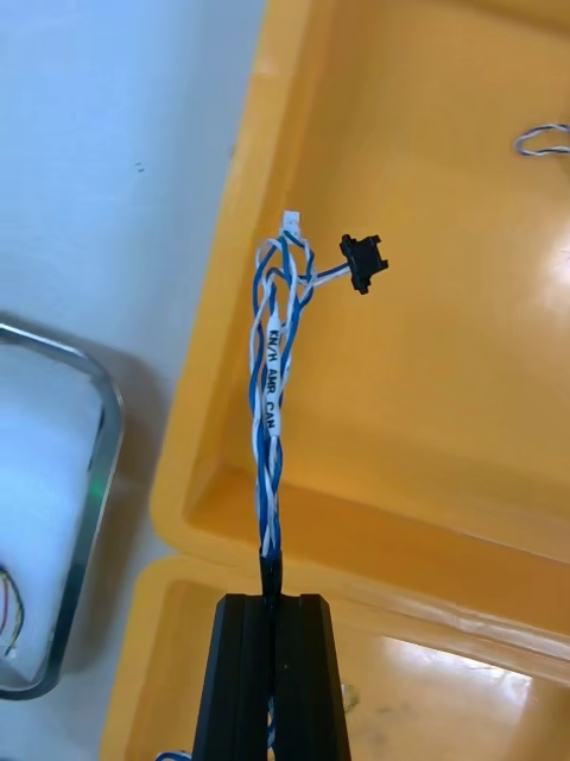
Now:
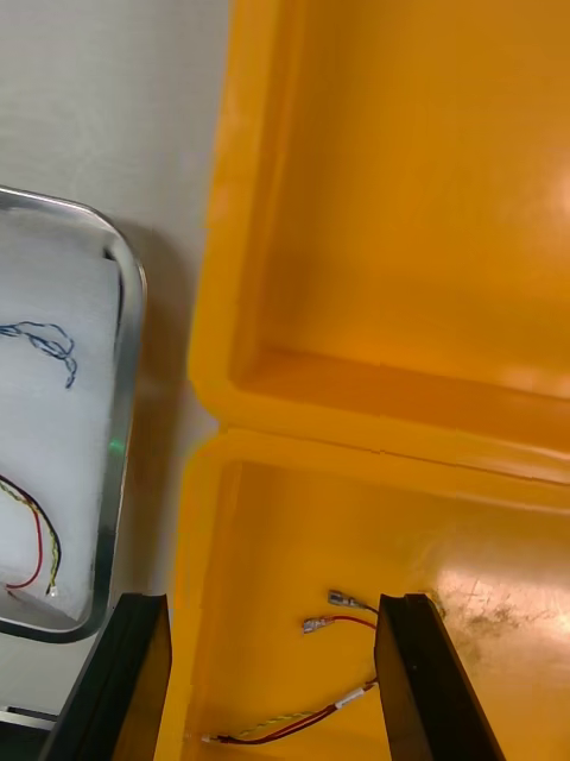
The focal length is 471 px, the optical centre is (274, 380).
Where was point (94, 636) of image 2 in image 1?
[44, 692]
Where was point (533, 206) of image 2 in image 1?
[452, 382]
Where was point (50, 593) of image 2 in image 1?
[10, 654]
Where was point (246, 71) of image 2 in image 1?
[216, 295]
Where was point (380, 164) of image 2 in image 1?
[330, 335]
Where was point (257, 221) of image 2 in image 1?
[216, 396]
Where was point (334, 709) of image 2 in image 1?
out of view
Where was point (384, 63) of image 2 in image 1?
[339, 259]
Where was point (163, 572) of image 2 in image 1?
[114, 641]
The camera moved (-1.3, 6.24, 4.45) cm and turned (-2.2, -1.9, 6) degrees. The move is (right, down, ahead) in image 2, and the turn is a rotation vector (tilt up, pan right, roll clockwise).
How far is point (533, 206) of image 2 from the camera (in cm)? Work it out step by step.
Match in image 1: (452, 382)
Lens distortion: small
Corrected for the turn = (452, 382) rotated by (2.2, 1.9, -6) degrees = (469, 344)
Shift in y = 344 - 206 = 138 px
Pixels from centre = 344 - 380 = -36 px
Depth = (focal length * move down - pixels from centre * move ahead) / shift = (471 * 6.24 - (-36) * 4.45) / 138 = (2939.04 - (-160.2)) / 138 = 3099.24 / 138 = 22.5 cm
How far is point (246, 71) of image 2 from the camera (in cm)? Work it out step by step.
Match in image 1: (216, 295)
Lens distortion: small
Corrected for the turn = (216, 295) rotated by (2.2, 1.9, -6) degrees = (222, 282)
Shift in y = 282 - 71 = 211 px
Pixels from centre = 282 - 380 = -98 px
Depth = (focal length * move down - pixels from centre * move ahead) / shift = (471 * 6.24 - (-98) * 4.45) / 211 = (2939.04 - (-436.1)) / 211 = 3375.14 / 211 = 16.0 cm
